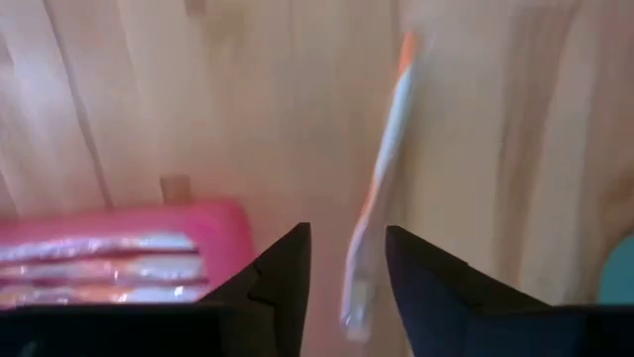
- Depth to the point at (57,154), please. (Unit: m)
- 0.229 meters
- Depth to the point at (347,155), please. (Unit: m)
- 0.197 meters
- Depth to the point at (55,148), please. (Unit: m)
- 0.227 meters
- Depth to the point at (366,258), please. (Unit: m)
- 0.215 meters
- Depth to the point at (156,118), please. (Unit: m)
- 0.209 meters
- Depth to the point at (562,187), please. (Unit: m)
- 0.183 meters
